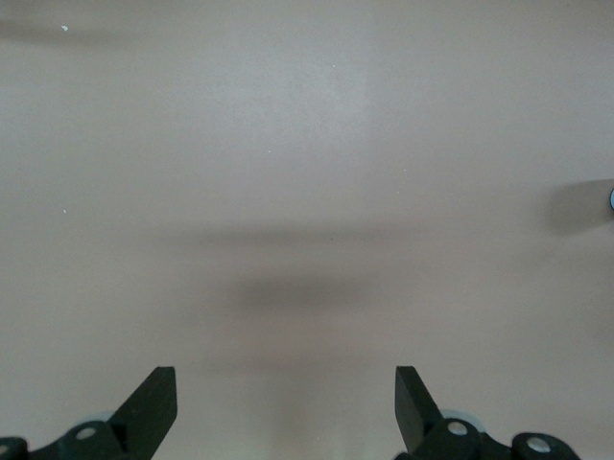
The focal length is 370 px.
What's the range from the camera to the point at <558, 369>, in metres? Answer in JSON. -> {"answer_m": 0.627}
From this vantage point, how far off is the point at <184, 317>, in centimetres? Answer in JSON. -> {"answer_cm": 58.7}
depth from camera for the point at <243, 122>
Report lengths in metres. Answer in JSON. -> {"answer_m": 0.518}
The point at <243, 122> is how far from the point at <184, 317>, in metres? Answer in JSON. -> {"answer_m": 0.315}
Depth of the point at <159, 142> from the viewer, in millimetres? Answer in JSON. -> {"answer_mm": 522}
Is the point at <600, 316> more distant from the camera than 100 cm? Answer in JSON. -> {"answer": false}
